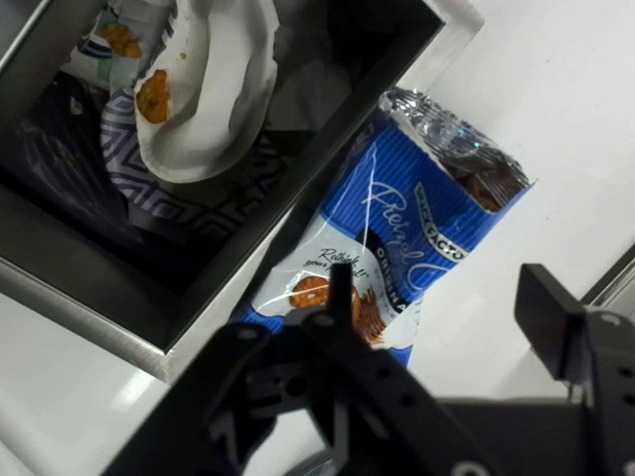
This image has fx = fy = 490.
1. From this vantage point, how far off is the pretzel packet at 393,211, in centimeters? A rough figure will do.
23 cm.
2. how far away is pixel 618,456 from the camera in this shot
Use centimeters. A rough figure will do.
7 cm.
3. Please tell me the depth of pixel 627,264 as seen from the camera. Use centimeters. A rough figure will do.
32 cm.
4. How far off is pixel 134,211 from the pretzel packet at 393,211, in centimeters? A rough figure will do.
32 cm.
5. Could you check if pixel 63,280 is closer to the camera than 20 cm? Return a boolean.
False
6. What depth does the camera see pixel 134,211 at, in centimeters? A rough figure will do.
47 cm.
